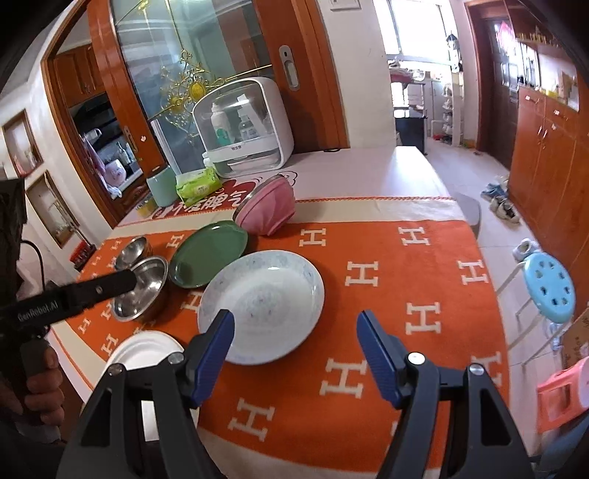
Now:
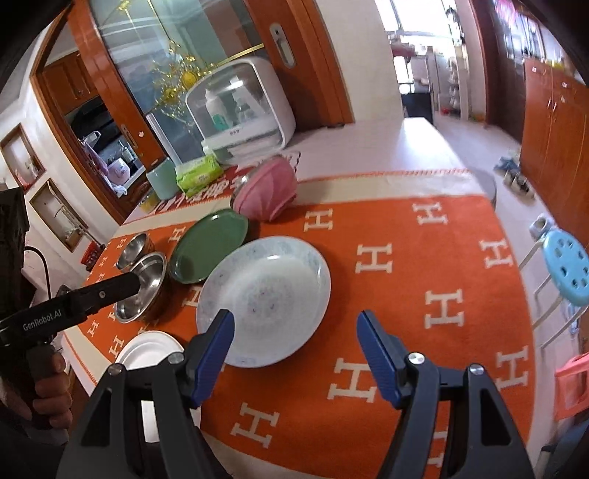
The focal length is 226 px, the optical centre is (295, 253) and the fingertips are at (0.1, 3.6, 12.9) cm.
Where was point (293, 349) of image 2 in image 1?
[288, 349]
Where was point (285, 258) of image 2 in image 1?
[282, 269]
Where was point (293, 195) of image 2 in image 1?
[291, 213]
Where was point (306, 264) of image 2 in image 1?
[301, 275]
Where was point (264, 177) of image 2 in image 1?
[267, 195]
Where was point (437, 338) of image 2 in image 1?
[416, 343]
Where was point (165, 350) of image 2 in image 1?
[164, 350]
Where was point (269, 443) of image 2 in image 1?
[265, 436]
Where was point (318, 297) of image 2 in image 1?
[311, 304]
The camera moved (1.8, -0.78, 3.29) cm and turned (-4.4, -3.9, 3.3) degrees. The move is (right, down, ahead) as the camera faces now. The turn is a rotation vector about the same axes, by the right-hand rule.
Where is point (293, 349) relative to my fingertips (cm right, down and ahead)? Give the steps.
In image 1: (288, 349)
Lens distortion: small
Without the rotation = (288, 349) rotated by (4.4, 3.9, -3.3) degrees = (308, 329)
Disparity in y = 329 - 349 = -20 px
Pixels from centre = 329 - 253 = 76 px
Depth = (focal length × move down - pixels from centre × move ahead) / disparity = (226 × (-0.78) - 76 × 3.29) / (-20) = (-176.28 - 250.04) / (-20) = -426.32 / (-20) = 21.3 cm
Right of the camera ≈ -0.2 cm
Down from the camera ≈ 9.6 cm
Offset = (right, down, depth) - fingertips = (-0.2, 9.6, 21.3) - (0.1, 3.6, 12.9) = (-0.3, 6.0, 8.4) cm
If I closed now, would that point be between the fingertips? no
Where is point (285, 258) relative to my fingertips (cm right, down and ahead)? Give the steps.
In image 1: (282, 269)
Lens distortion: small
Without the rotation = (282, 269) rotated by (4.4, 3.9, -3.3) degrees = (298, 252)
Disparity in x = 298 - 285 = 13 px
Pixels from centre = 298 - 295 = 3 px
Depth = (focal length × move right - pixels from centre × move ahead) / disparity = (226 × 1.8 - 3 × 3.29) / 13 = (406.8 - 9.87) / 13 = 396.93 / 13 = 30.5 cm
Right of the camera = (x - centre x) × depth / focal length = (285 - 295) × 30.5 / 226 = -1.3 cm
Down from the camera = (y - centre y) × depth / focal length = (258 - 253) × 30.5 / 226 = 0.7 cm
Offset = (right, down, depth) - fingertips = (-1.3, 0.7, 30.5) - (0.1, 3.6, 12.9) = (-1.4, -2.9, 17.6) cm
If I closed now, would that point be between the fingertips? no
